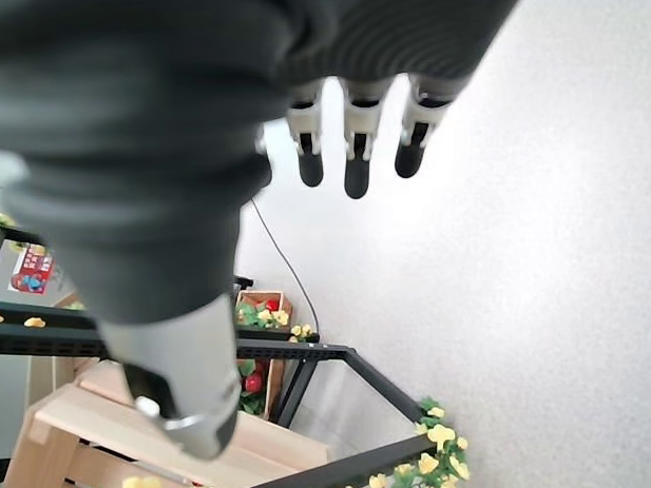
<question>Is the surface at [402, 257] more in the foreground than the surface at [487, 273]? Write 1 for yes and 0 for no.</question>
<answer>0</answer>
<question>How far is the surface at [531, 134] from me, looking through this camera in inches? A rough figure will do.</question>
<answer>31 inches</answer>
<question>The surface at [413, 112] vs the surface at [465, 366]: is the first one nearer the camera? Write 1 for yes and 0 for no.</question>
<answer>1</answer>
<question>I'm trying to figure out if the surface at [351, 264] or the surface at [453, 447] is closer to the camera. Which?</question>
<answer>The surface at [453, 447]</answer>
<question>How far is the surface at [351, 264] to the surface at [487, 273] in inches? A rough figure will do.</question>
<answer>15 inches</answer>
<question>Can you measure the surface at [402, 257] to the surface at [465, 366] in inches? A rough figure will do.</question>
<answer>12 inches</answer>
